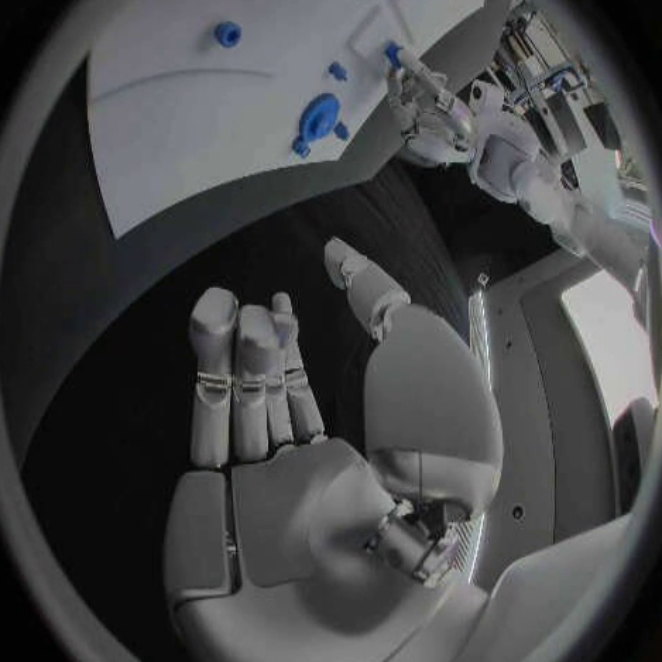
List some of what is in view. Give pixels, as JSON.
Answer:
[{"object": "board", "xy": [208, 107]}]

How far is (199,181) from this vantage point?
0.476 ft

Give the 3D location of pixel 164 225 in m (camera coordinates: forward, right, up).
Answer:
(0.154, -0.190, 0.097)

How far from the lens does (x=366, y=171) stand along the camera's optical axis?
583mm

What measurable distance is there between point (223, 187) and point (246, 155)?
0.167ft

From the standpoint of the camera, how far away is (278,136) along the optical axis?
0.18 metres

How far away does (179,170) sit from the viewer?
114 millimetres

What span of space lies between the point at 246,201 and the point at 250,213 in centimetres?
3.9

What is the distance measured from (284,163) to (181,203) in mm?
151

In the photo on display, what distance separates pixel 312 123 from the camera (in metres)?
0.18

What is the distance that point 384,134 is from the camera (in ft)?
1.33

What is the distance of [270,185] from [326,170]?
17.1 cm

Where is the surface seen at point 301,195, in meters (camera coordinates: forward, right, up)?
(0.396, -0.068, 0.251)

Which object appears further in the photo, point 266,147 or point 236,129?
point 266,147

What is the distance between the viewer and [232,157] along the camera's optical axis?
155 millimetres

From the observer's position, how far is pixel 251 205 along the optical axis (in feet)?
0.92

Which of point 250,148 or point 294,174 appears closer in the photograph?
point 250,148
